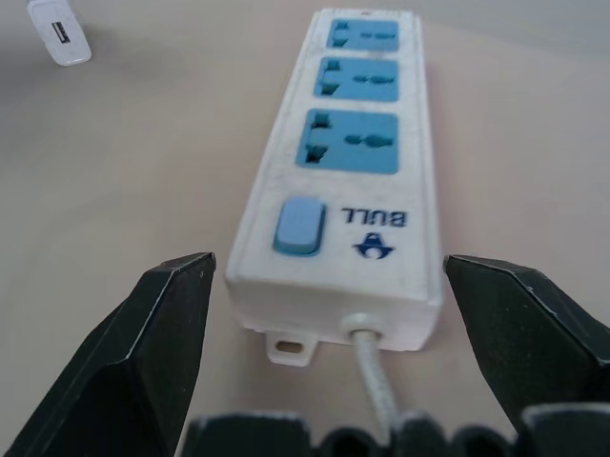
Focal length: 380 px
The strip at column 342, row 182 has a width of 6.5 cm.
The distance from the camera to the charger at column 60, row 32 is 22.9 cm.
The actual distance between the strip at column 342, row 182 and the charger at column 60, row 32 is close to 21.7 cm.
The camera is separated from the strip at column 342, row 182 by 13.1 cm.
